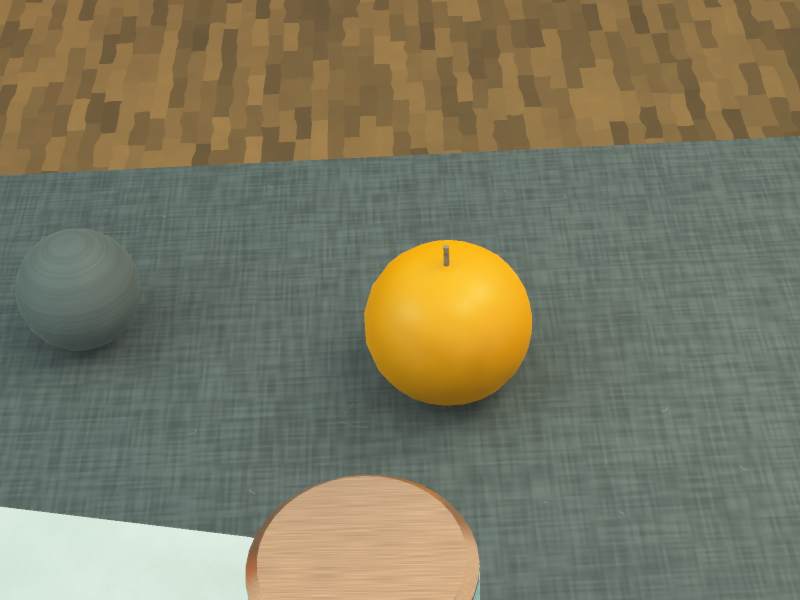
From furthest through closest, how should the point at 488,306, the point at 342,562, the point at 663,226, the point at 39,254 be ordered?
1. the point at 663,226
2. the point at 39,254
3. the point at 488,306
4. the point at 342,562

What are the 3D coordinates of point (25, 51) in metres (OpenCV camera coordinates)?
(-0.653, -0.433, 2.540)

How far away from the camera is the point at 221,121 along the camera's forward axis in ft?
7.755

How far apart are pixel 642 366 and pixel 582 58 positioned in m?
1.852

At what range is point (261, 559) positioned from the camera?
1.503 ft

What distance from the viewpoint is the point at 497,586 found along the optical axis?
580mm

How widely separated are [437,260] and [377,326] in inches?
1.50

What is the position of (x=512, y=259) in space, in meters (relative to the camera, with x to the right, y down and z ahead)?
(0.056, -0.020, 0.724)

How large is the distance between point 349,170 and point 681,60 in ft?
5.781

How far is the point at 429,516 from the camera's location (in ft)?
1.536

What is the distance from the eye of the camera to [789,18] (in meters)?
2.521

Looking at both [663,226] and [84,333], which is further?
[663,226]

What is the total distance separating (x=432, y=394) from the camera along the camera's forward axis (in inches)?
24.60

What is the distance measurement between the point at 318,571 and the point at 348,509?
2.6 centimetres

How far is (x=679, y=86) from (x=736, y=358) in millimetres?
1784

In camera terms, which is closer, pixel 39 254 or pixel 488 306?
pixel 488 306

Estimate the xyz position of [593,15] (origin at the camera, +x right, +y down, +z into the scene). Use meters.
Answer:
(0.339, -0.498, 2.553)

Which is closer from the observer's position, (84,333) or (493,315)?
(493,315)

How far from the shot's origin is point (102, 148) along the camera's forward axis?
232.3 cm

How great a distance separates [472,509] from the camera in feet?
2.000

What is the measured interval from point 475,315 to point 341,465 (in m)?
0.089

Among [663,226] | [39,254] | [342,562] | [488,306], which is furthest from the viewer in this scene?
[663,226]

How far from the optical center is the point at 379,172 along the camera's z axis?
2.559 feet
